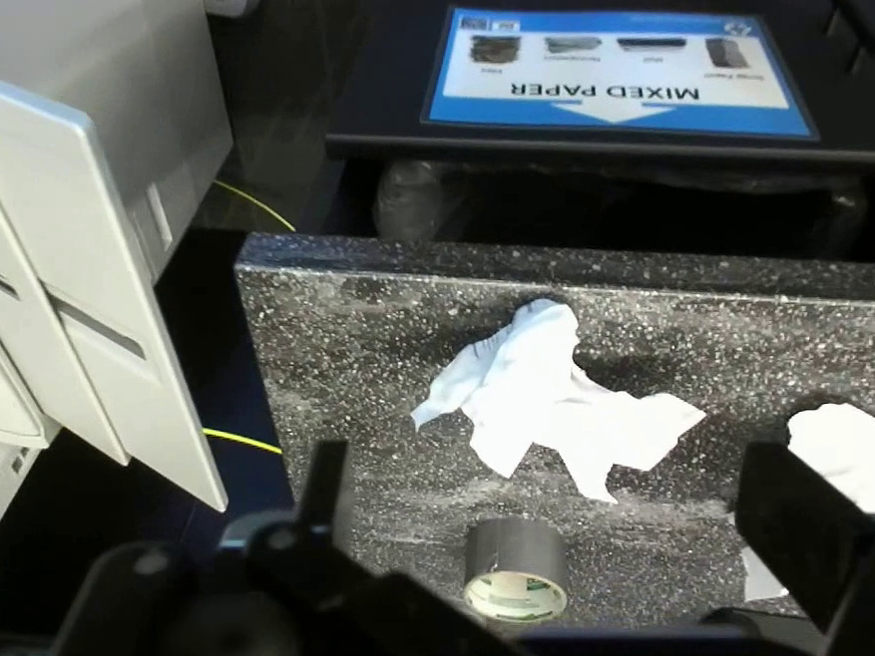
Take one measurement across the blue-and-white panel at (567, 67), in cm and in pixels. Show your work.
Actual span ≈ 28.9 cm
Edge pixels: (436, 62), (787, 78)
Span in pixels = √((787 − 436)² + (78 − 62)²) = 351 px
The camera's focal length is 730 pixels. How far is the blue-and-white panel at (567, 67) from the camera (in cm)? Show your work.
Distance = focal length × actual span / span in pixels = 730 × 28.9 / 351 = 60.1 cm
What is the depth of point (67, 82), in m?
0.820
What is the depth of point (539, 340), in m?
0.382
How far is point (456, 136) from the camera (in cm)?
55.1
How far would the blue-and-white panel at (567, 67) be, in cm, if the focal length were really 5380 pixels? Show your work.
Distance = focal length × actual span / span in pixels = 5380 × 28.9 / 351 = 443.0 cm
